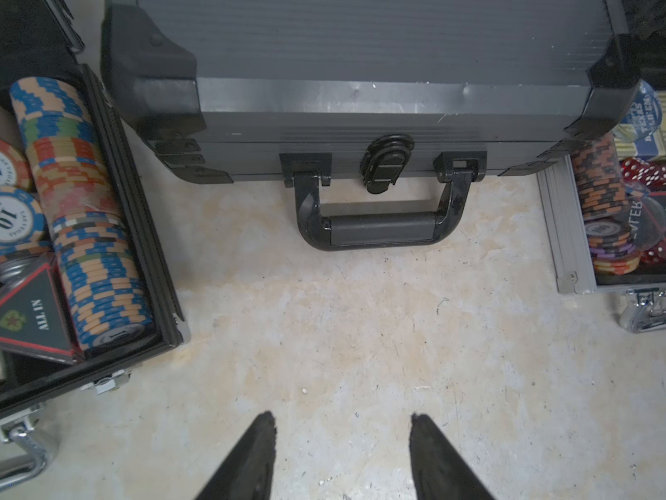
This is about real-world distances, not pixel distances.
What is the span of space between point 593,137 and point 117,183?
33.9 cm

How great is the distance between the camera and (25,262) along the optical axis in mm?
176

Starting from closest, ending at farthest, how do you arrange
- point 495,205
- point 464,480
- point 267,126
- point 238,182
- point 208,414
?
point 464,480 < point 267,126 < point 208,414 < point 238,182 < point 495,205

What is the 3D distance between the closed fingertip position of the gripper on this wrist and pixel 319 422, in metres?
0.136

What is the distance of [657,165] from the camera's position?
255 mm

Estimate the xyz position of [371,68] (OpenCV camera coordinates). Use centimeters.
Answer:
(2.2, -9.4, 15.9)

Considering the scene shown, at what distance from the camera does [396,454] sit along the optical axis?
213 millimetres

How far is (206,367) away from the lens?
20.7 centimetres

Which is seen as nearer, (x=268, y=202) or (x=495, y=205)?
(x=268, y=202)

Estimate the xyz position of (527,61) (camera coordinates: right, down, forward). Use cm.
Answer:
(11.8, -10.7, 17.3)

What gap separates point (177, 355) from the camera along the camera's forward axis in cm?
20.6

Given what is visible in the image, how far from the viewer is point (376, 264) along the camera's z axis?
23.8 cm

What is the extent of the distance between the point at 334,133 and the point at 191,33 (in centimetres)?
8.8

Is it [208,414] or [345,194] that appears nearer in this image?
[208,414]

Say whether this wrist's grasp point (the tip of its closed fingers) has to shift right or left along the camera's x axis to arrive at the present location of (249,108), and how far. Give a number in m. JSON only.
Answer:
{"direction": "left", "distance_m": 0.045}

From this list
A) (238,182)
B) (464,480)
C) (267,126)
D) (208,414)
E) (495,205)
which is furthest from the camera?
(495,205)

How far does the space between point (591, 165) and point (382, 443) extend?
0.282 m

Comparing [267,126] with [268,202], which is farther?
[268,202]

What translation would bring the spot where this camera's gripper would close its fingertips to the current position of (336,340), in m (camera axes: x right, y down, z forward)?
(0.003, 0.014, 0.129)

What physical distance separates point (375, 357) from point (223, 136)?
185 millimetres

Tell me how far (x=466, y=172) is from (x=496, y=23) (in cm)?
8.4

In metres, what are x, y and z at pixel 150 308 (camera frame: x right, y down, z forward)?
(-0.125, 0.038, 0.191)

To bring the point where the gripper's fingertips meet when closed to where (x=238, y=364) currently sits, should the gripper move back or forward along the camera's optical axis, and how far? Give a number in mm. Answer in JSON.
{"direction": "forward", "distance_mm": 116}

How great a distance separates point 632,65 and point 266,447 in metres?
0.284

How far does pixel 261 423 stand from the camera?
0.084 meters

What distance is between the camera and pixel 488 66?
0.169m

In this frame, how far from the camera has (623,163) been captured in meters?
0.253
